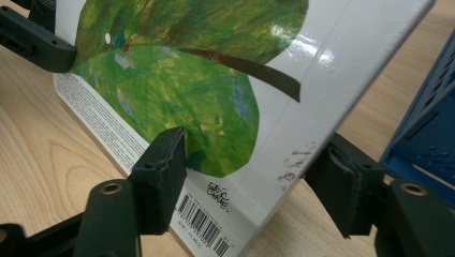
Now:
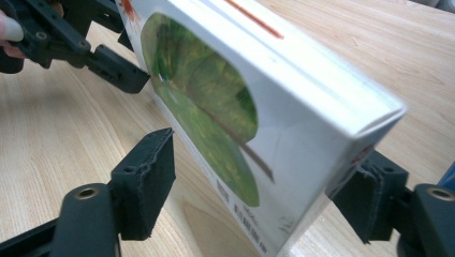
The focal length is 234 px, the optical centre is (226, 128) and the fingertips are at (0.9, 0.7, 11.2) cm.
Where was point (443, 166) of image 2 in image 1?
[391, 128]
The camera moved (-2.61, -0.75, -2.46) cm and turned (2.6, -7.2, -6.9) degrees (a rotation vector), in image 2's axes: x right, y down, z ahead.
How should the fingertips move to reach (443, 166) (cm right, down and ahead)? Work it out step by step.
In image 1: (391, 128)
Lens distortion: small
Corrected for the turn = (391, 128) rotated by (-2.6, 7.2, 6.9) degrees = (438, 163)
Disparity in x = 438 − 443 = -5 px, too small to triangulate
Depth ≈ 18.0 cm
Right of the camera ≈ 16.9 cm
Down from the camera ≈ 3.0 cm
From the fingertips = (right, down, depth) − fingertips = (16.9, 3.0, 18.0) − (0.9, 0.7, 11.2) = (16.0, 2.3, 6.8) cm
Would the fingertips close on that exact spot? no
